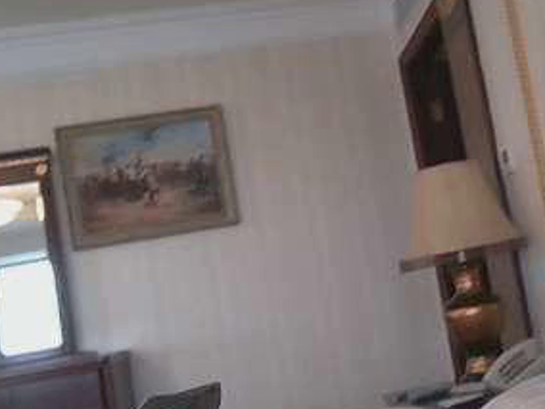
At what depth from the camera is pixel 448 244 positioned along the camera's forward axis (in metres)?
2.311

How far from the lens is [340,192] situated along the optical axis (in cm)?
373.6

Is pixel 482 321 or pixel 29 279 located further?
pixel 29 279

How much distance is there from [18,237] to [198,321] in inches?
35.97

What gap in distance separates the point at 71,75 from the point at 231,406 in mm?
1757

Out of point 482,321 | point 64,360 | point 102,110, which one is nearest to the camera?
point 482,321

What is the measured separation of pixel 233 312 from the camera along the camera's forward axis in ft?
11.944

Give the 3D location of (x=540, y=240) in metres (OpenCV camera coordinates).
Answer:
(0.851, 0.115, 2.306)

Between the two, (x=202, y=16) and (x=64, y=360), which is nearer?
(x=64, y=360)

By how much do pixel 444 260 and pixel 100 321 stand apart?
6.076 ft

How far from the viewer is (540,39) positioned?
2.098 meters

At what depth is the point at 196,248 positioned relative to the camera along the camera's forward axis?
144.78 inches

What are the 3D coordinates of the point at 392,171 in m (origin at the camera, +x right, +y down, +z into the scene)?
(0.609, -0.164, 3.759)

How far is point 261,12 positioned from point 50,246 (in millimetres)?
1527

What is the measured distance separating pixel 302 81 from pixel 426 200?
1.544m

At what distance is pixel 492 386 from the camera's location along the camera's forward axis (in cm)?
206.2

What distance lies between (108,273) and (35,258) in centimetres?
33.2

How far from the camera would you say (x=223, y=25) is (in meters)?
3.833

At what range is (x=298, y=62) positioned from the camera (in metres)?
3.824

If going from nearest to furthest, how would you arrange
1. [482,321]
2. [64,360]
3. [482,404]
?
[482,404]
[482,321]
[64,360]

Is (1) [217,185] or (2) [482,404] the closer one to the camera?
(2) [482,404]

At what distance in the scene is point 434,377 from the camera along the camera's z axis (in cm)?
361.1

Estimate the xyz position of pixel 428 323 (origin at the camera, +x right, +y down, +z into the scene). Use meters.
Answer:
(0.777, 0.590, 3.653)
